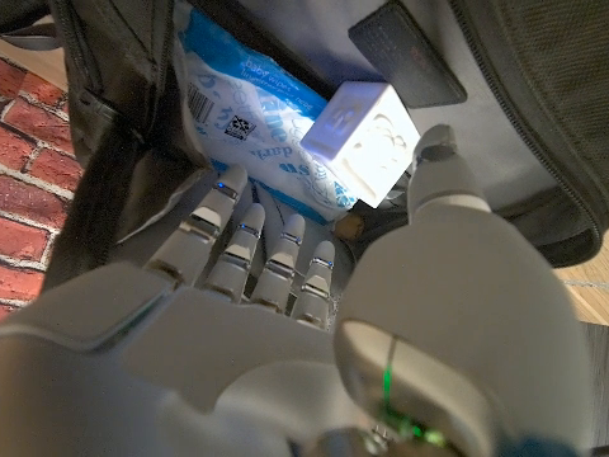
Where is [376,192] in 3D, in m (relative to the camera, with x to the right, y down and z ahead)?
(0.050, -0.023, 0.198)

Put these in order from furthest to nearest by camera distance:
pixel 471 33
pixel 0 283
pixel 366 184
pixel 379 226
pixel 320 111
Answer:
pixel 0 283
pixel 379 226
pixel 320 111
pixel 366 184
pixel 471 33

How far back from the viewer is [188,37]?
182 mm

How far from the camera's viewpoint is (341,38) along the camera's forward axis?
0.538 feet

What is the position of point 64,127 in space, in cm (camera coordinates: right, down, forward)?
(-47.8, -18.5, 56.1)

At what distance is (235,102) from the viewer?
220 millimetres

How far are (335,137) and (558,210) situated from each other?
13.7 centimetres

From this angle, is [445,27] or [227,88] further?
[227,88]

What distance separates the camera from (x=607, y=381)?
1339 mm

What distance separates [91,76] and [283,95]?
120mm

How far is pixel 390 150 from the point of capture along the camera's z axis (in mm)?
189

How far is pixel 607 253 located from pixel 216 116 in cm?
47.7

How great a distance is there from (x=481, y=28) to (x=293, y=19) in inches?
4.33

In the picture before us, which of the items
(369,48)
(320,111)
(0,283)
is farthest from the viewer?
(0,283)

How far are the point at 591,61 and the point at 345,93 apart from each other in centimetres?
12.3

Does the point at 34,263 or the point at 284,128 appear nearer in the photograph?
the point at 284,128

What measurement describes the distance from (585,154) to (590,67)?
0.032 meters

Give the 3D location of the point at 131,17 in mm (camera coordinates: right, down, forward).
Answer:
(-82, -92, 135)

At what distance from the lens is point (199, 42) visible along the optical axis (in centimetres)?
18.4

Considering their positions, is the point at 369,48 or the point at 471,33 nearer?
the point at 471,33

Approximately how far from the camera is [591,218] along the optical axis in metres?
0.128

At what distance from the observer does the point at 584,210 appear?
127mm

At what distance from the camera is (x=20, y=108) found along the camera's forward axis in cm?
51.9
